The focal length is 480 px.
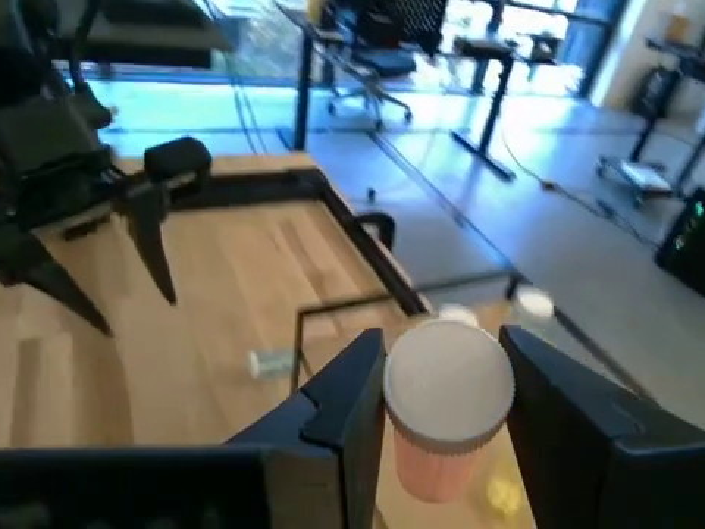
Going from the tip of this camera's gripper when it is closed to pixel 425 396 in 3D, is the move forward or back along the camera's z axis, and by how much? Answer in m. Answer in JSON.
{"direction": "back", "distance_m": 0.018}

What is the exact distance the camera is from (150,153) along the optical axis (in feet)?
1.193

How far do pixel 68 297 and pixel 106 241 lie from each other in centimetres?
35.1

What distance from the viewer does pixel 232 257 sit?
66.4 cm

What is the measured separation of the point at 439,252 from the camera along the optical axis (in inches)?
90.91

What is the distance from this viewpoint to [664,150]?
3.749 meters

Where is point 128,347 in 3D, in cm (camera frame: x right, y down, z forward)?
(-23.0, 8.6, 51.8)

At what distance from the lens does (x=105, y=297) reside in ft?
1.869

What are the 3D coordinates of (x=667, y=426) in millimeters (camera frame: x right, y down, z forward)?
(41, 21, 57)

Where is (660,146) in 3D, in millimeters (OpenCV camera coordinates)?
(2630, -1014, 3798)

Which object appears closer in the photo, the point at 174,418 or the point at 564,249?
the point at 174,418

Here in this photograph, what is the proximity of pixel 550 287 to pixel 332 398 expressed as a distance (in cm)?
233.1

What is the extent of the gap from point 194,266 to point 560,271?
6.889 feet

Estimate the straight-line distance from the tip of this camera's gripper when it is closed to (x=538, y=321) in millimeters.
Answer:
240

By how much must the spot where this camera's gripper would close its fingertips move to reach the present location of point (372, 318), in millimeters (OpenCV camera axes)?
(5, 49, 494)

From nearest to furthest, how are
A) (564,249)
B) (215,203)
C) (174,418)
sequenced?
(174,418), (215,203), (564,249)

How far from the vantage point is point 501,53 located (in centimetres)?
276.0

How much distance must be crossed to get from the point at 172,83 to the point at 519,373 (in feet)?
12.666

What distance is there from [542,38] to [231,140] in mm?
2019

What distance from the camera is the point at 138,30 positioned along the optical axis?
3.150 ft

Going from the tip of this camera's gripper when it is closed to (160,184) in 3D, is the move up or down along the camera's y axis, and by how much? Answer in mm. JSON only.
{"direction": "up", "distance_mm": 78}

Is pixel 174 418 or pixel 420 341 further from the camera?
pixel 174 418

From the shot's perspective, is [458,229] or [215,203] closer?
[215,203]

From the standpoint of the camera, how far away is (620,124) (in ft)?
15.003

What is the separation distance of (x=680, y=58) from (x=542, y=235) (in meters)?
1.541

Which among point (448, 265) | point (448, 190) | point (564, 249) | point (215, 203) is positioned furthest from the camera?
point (448, 190)

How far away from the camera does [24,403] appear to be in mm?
451
